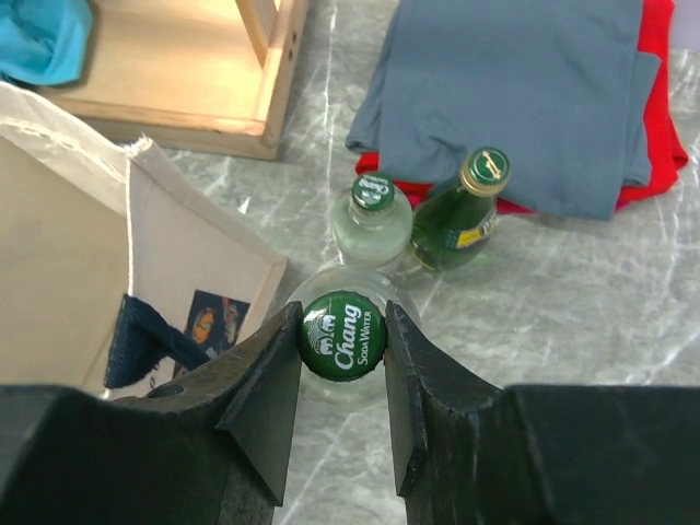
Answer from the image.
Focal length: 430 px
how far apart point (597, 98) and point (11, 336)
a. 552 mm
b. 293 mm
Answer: a
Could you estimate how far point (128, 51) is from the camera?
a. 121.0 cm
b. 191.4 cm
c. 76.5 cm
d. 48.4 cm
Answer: d
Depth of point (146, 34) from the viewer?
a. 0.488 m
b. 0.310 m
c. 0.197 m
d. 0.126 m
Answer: a
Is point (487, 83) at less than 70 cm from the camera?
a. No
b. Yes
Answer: b
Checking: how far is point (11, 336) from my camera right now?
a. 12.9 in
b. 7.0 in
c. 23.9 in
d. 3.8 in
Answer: a
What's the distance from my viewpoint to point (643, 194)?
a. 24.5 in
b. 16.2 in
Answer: b
